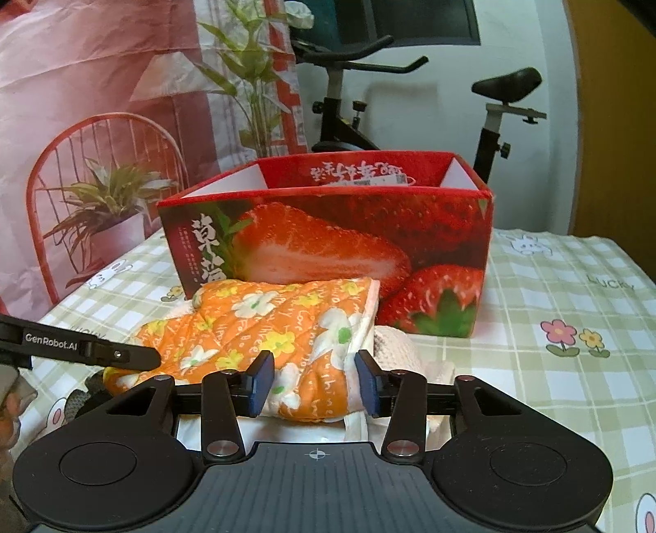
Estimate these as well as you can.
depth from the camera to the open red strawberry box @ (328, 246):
0.24 m
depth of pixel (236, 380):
0.10 m
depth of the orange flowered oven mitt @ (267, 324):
0.17 m
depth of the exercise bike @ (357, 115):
0.97 m
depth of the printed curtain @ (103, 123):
0.46 m
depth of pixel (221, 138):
0.74 m
